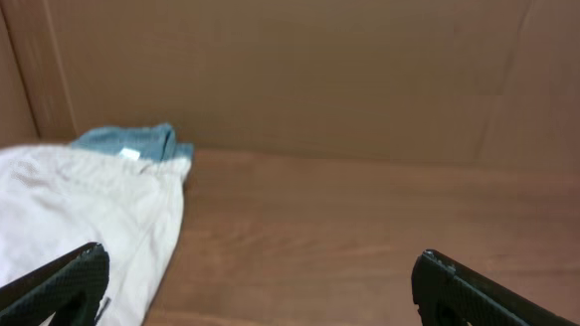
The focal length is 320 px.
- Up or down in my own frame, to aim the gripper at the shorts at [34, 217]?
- Down.
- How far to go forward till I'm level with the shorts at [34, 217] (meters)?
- About 0.220 meters.
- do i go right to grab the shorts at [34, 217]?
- no
